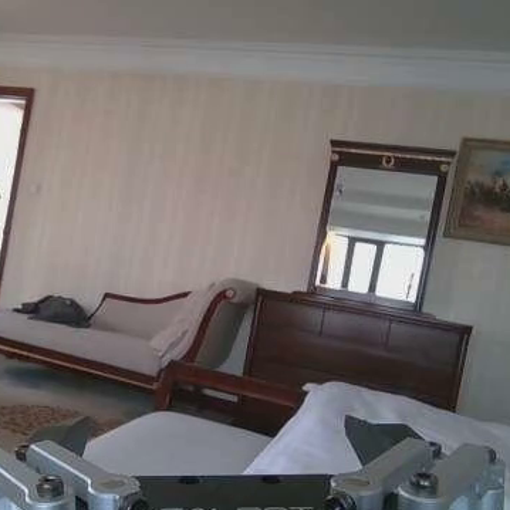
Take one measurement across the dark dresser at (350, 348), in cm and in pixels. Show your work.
Actual size ≈ 114.8 cm
Opposite edges: (252, 331), (463, 368)
Size in pixels = √((463 − 252)² + (368 − 331)²) = 214 px
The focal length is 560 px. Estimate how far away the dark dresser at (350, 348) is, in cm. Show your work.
Depth = focal length × actual size / size in pixels = 560 × 114.8 / 214 = 300.4 cm
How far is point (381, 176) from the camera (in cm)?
351.2
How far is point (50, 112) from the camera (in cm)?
432.2
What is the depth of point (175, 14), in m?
3.53
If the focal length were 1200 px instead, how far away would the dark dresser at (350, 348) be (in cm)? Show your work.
Depth = focal length × actual size / size in pixels = 1200 × 114.8 / 214 = 643.7 cm
